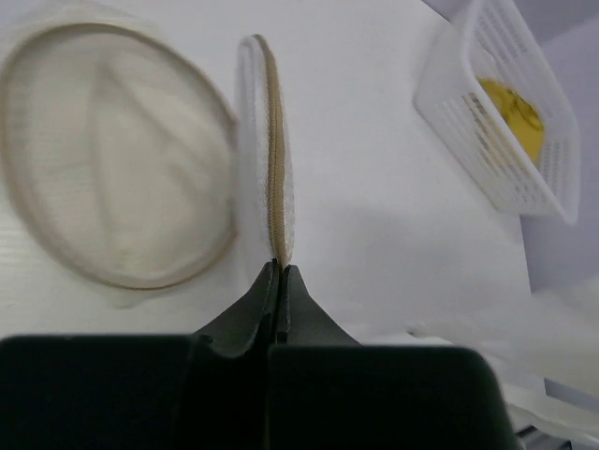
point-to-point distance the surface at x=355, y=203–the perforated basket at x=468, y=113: 214 mm
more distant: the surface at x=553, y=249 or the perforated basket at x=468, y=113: The surface at x=553, y=249
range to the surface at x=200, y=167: 317 mm
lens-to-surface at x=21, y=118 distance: 244 mm
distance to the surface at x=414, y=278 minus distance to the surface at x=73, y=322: 226 mm
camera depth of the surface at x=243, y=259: 322 mm
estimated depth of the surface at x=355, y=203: 425 mm
